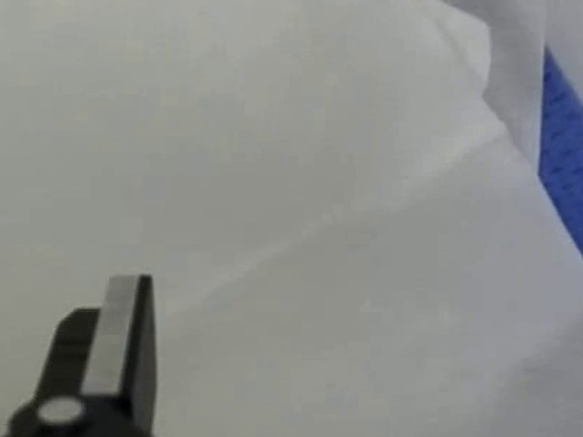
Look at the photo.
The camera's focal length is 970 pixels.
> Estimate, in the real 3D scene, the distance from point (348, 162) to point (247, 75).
approximately 2.7 centimetres
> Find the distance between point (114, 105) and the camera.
approximately 20.4 centimetres
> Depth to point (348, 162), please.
approximately 19.3 centimetres
